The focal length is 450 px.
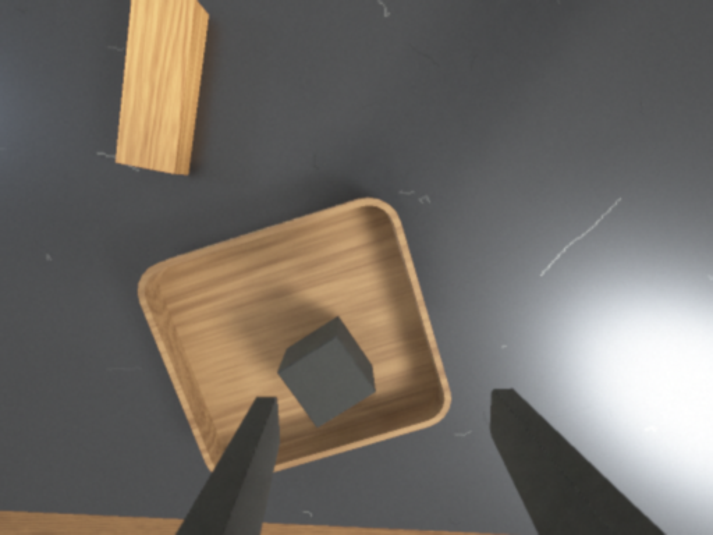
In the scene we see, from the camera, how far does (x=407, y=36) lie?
0.625 feet

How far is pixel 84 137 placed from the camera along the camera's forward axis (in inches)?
7.71

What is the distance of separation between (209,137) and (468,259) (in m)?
0.129

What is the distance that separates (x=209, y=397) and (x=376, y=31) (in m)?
0.182

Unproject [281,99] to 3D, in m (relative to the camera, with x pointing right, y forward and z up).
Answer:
(-0.032, 0.194, 0.073)

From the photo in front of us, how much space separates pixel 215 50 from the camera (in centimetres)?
19.0

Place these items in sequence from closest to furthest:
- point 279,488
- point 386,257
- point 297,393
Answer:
point 297,393, point 386,257, point 279,488

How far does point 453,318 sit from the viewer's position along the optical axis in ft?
0.697

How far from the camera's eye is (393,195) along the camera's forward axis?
0.663 ft

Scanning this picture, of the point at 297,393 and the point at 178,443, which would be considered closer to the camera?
the point at 297,393

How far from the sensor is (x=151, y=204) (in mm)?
201

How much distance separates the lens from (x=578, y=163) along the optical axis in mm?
201

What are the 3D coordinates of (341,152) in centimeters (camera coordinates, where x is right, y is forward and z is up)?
(-0.6, 19.9, 5.1)

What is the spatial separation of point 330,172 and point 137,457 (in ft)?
0.556

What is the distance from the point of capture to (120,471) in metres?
0.224

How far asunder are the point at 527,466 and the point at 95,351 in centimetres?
19.5

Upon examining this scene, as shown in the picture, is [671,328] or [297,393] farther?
[671,328]
